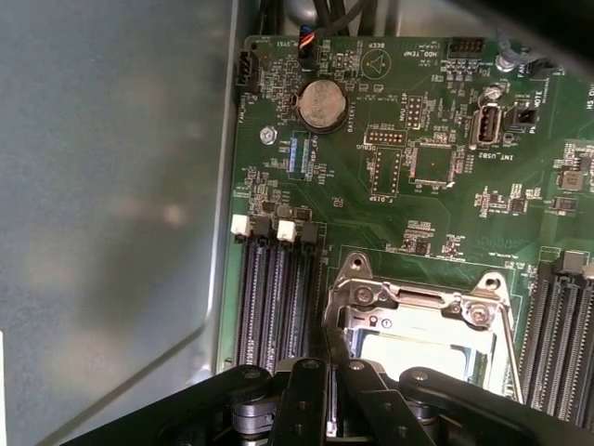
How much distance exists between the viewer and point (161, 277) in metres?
0.14

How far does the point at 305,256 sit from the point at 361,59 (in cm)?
8.9

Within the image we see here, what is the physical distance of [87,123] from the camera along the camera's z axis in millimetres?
92

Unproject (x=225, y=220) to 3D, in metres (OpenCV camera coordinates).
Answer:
(-0.034, -0.003, 0.175)

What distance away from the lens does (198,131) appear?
0.478 ft

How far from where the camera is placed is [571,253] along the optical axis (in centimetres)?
12.7

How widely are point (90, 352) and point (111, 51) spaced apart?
83mm

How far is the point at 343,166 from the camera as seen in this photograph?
16.1 cm

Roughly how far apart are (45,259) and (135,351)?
2.07 inches

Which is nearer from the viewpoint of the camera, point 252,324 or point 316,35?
point 316,35

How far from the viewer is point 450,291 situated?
6.03 inches

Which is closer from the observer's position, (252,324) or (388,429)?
(388,429)

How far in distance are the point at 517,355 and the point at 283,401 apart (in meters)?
0.11

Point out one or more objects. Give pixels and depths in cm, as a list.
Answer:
- green motherboard [418, 167]: 15.3 cm
- plain grey case wall [112, 186]: 10.4 cm
- socket [357, 295]: 15.8 cm
- cpu [422, 357]: 15.2 cm
- small silver port [484, 125]: 13.7 cm
- round coin battery [320, 103]: 15.5 cm

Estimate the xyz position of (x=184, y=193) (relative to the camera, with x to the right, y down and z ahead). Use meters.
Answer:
(-0.044, -0.013, 0.142)

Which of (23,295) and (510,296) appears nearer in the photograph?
(23,295)

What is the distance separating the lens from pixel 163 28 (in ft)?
0.38

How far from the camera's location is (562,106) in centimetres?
13.9
